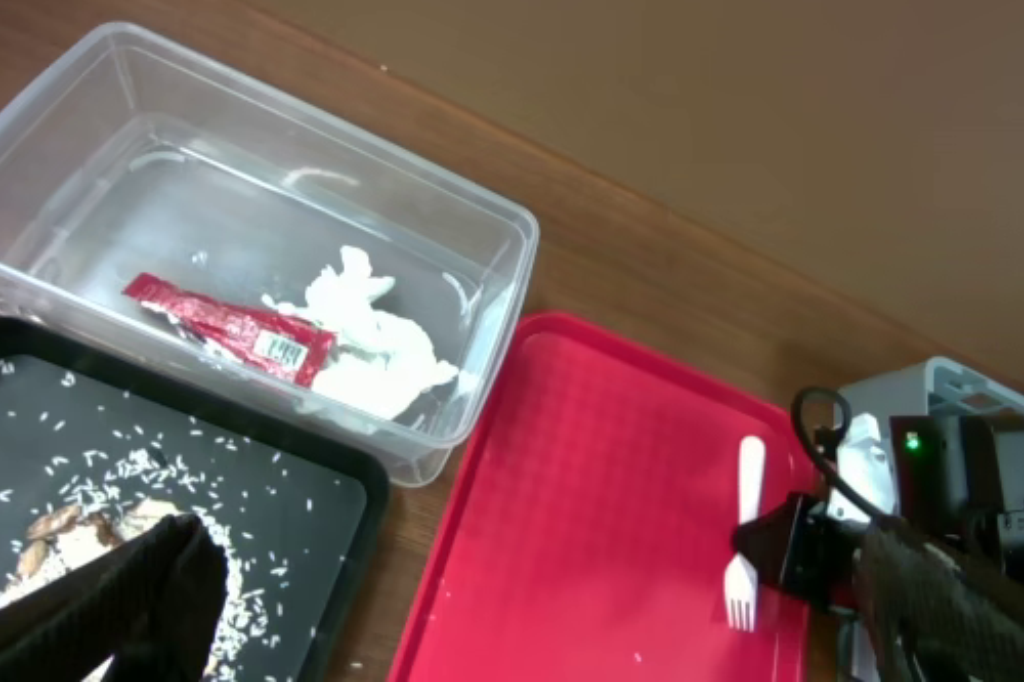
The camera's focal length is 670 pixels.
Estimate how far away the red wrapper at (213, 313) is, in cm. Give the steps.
Actual size ≈ 13.6 cm
Edge pixels: (136, 278), (323, 363)
Size in the image = √((323 − 136)² + (363 − 278)²) = 205 px
Depth = focal length × actual size / size in the image = 670 × 13.6 / 205 = 44.4 cm
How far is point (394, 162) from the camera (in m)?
0.465
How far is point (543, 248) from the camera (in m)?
0.593
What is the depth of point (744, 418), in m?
0.589
